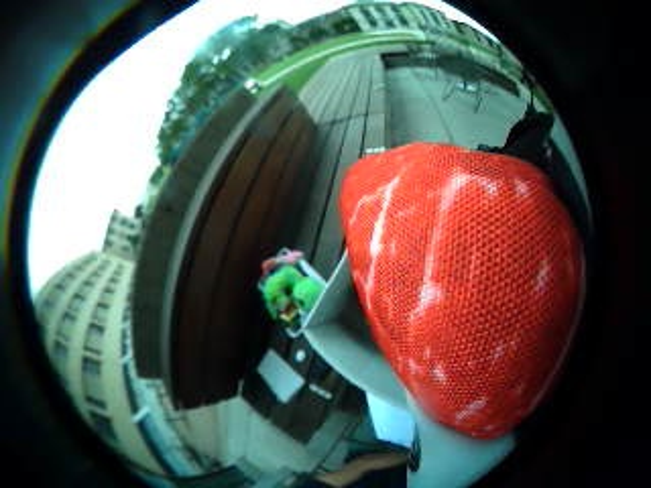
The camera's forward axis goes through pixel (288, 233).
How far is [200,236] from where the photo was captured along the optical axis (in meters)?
0.721

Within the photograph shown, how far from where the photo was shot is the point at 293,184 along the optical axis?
1.085m

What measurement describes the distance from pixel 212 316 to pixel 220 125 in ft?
4.041

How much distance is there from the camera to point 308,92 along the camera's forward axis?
71.84 inches

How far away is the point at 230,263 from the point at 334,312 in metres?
0.675

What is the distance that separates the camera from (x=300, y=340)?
27.11 inches

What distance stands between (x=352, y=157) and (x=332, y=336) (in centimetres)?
99.0

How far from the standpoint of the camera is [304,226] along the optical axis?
0.921m

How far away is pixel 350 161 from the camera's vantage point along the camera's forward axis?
89.9 centimetres

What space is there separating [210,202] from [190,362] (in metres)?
0.922

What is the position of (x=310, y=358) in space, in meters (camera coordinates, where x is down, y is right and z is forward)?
(0.596, 0.099, 0.618)

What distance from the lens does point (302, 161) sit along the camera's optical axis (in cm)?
112.4

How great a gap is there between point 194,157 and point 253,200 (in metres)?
0.497

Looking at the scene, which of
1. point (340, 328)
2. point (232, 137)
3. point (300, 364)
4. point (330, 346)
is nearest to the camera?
point (330, 346)

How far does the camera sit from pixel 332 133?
1105 millimetres

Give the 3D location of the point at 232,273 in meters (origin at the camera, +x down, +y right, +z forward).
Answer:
(0.221, -0.314, 0.834)

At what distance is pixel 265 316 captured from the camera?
87.0cm

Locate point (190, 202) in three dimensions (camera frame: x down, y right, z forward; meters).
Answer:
(-0.196, -0.612, 0.863)

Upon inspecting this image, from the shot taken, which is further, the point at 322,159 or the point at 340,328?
the point at 322,159

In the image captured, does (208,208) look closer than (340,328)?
No

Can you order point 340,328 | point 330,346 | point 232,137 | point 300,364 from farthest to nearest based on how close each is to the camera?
point 232,137 > point 300,364 > point 340,328 > point 330,346

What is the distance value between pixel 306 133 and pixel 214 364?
69.99 inches
